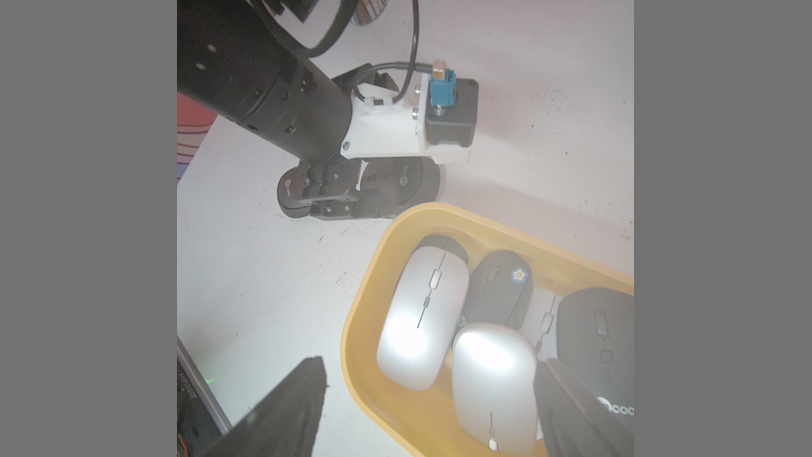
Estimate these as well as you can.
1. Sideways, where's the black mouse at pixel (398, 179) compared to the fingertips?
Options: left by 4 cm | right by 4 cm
left by 4 cm
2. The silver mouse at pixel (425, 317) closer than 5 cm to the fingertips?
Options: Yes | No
No
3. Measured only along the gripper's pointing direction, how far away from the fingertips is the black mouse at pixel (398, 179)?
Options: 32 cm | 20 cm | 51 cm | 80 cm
20 cm
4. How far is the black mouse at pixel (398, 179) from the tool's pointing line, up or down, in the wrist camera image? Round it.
up by 1 cm
